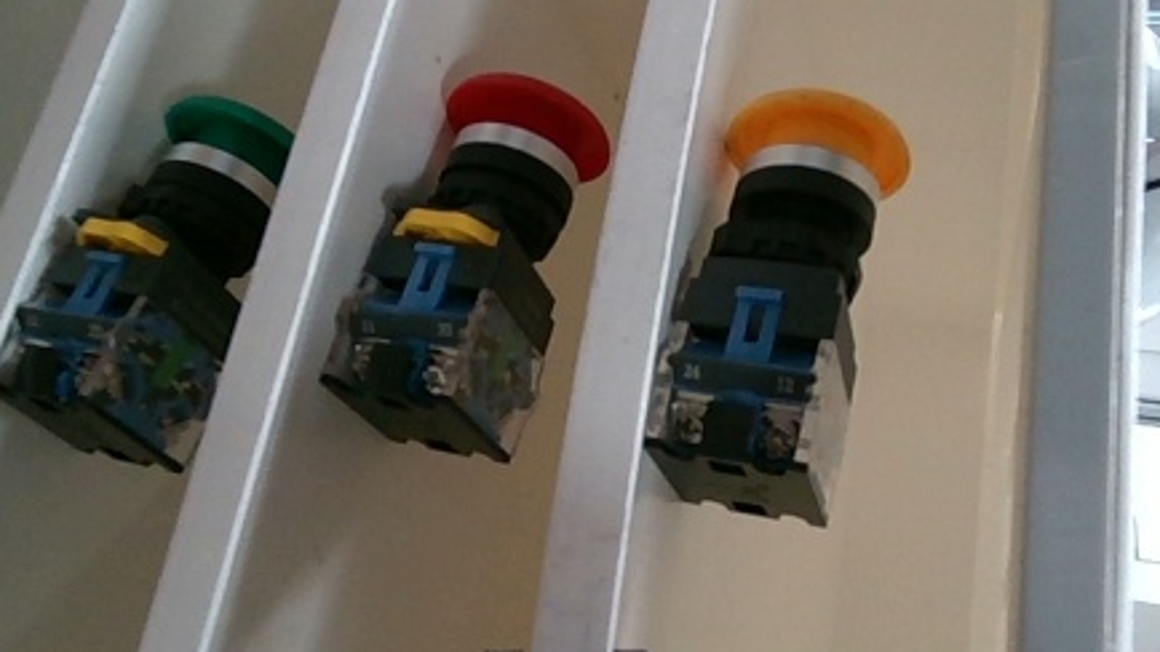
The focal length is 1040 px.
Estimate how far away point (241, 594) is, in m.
0.17
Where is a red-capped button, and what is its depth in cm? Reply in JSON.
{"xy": [525, 102], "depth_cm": 22.3}
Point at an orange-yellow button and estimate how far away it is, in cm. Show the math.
Location: (805, 116)
Endpoints: (734, 121), (908, 153)
Apparent size = √((908 − 734)² + (153 − 121)²) = 177 px
Real size ≈ 3.4 cm
Depth = focal length × real size / apparent size = 1040 × 3.4 / 177 = 20.0 cm
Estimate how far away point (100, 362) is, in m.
0.20
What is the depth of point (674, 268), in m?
0.17
